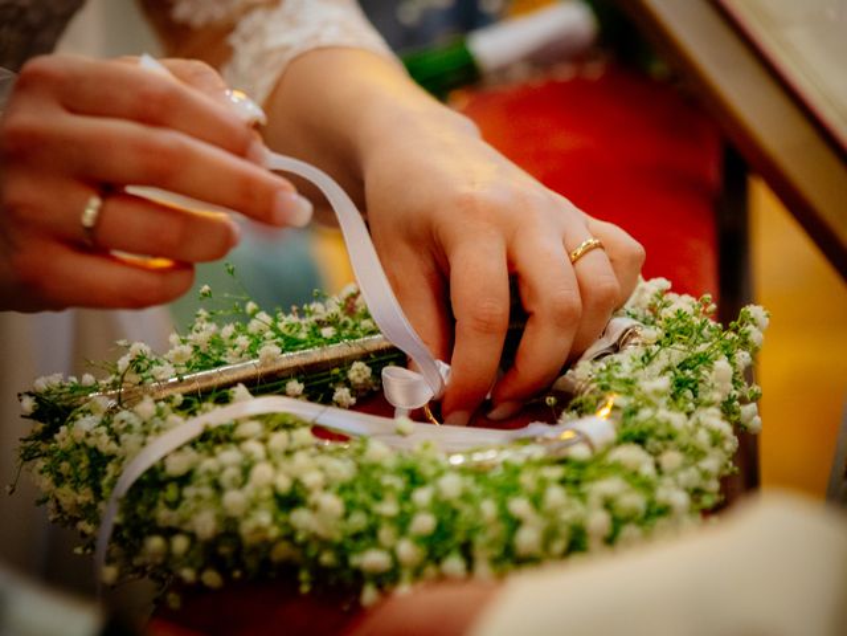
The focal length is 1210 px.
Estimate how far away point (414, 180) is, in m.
0.46
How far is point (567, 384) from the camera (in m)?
0.43
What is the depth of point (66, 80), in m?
0.36
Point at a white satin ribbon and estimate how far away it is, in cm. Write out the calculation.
Location: (373, 286)
Edges: (289, 157), (432, 398)
Size in pixels = √((432 − 289)² + (398 − 157)²) = 280 px
Real size ≈ 10.0 cm
Depth = focal length × real size / size in pixels = 1210 × 10.0 / 280 = 43.2 cm
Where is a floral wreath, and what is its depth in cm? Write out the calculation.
Location: (369, 480)
Edges: (36, 480), (756, 427)
Size in pixels = √((756 − 36)² + (480 − 427)²) = 722 px
Real size ≈ 22.8 cm
Depth = focal length × real size / size in pixels = 1210 × 22.8 / 722 = 38.2 cm
